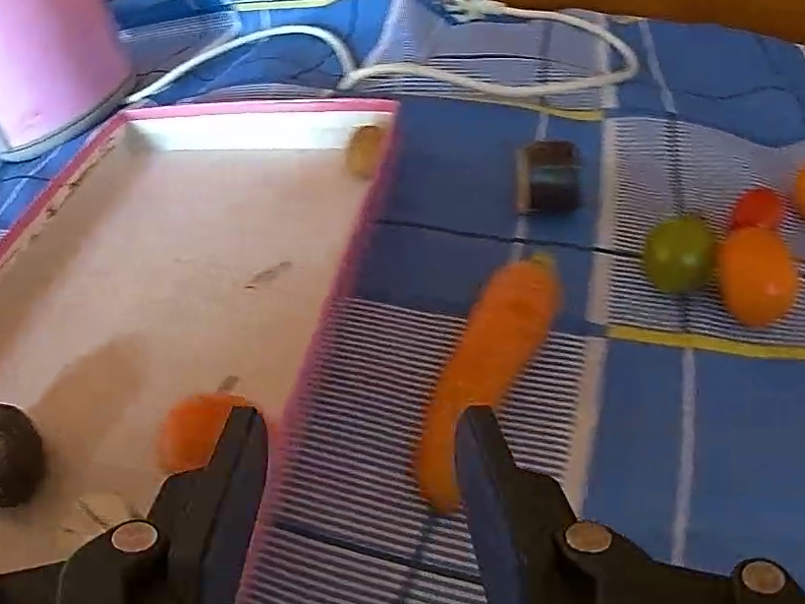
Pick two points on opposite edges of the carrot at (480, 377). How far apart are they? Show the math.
True span ≈ 2.4 cm
Endpoints: (447, 360), (509, 392)
Apparent span = √((509 − 447)² + (392 − 360)²) = 70 px
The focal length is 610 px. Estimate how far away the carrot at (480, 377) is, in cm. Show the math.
Depth = focal length × true span ÷ apparent span = 610 × 2.4 ÷ 70 = 20.9 cm
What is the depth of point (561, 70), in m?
0.35
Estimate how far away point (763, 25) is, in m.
0.39
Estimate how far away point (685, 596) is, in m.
0.07
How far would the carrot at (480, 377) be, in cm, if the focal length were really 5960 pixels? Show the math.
Depth = focal length × true span ÷ apparent span = 5960 × 2.4 ÷ 70 = 204.3 cm
